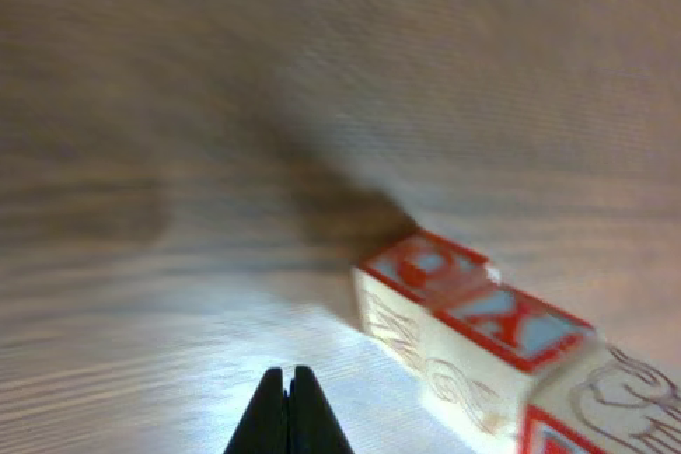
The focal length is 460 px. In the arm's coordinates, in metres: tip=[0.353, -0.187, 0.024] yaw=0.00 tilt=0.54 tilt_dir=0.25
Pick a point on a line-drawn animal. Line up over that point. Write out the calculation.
Line-drawn animal: at (625, 398)
Spot straight below the gripper: (224, 316)
Error right in the image ~ 0.055 m
Error up in the image ~ 0.003 m
Image right, in the arm's axes = (cos(yaw), sin(yaw)) = (cos(0.00), sin(0.00)) = (1.000, 0.000)
Image up, in the arm's axes = (-sin(yaw), cos(yaw)) = (0.000, 1.000)
Move = error right * image right + error up * image up = 0.055 * (1.000, 0.000) + 0.003 * (0.000, 1.000) = (0.055, 0.003) m
New position = tip + move = (0.353, -0.187) + (0.055, 0.003) = (0.408, -0.184) m
Distance to move = sqrt(0.055**2 + 0.003**2) = 0.055 m
Already lined up (within 0.02 m)? 0.055 >= 0.02, so no
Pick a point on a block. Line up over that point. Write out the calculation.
Block: at (502, 339)
Spot straight below the gripper: (224, 316)
Error right in the image ~ 0.048 m
Error up in the image ~ 0.005 m (as if seen from straight overhead; perspective puts the point's pixel below the landing spot)
Image right, in the arm's axes = (cos(yaw), sin(yaw)) = (cos(0.00), sin(0.00)) = (1.000, 0.000)
Image up, in the arm's axes = (-sin(yaw), cos(yaw)) = (0.000, 1.000)
Move = error right * image right + error up * image up = 0.048 * (1.000, 0.000) + 0.005 * (0.000, 1.000) = (0.048, 0.005) m
New position = tip + move = (0.353, -0.187) + (0.048, 0.005) = (0.401, -0.182) m
Distance to move = sqrt(0.048**2 + 0.005**2) = 0.048 m
Already lined up (within 0.02 m)? 0.048 >= 0.02, so no
